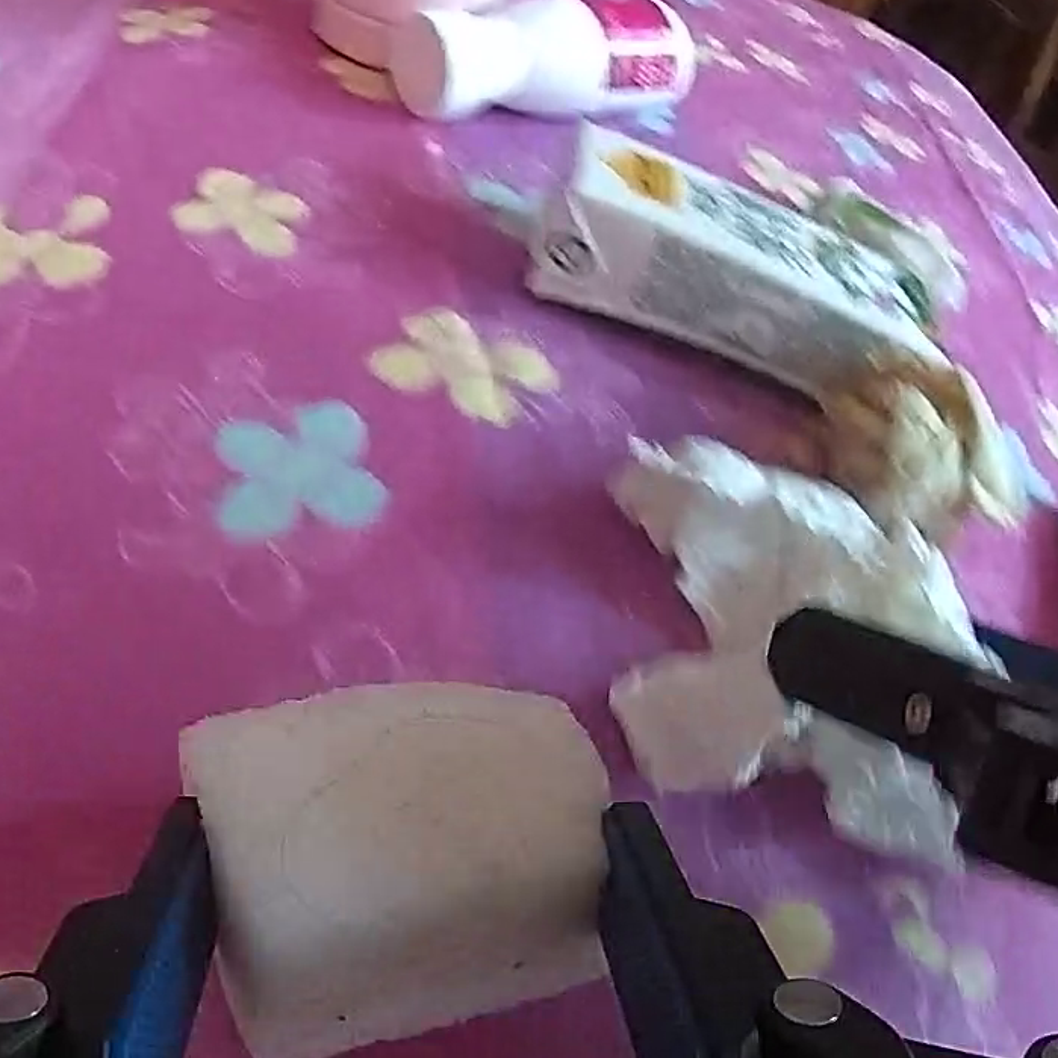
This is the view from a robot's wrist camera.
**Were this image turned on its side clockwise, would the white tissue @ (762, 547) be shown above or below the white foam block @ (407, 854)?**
below

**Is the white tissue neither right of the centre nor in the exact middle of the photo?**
no

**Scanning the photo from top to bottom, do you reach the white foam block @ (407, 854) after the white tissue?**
yes

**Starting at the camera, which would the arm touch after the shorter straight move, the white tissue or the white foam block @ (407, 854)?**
the white foam block

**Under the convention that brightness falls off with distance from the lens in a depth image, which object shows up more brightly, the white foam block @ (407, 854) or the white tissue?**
the white foam block

